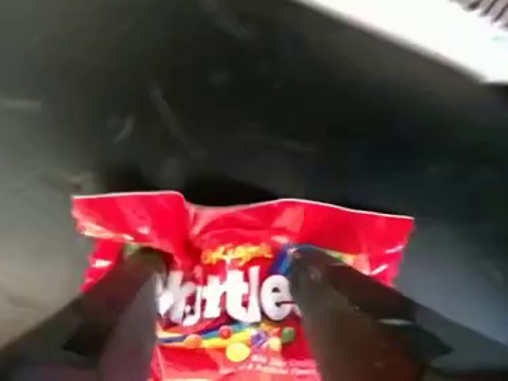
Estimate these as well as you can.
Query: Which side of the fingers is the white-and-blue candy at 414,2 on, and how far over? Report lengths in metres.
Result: 0.025 metres to the right
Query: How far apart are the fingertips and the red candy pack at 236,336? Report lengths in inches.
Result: about 0.7 inches
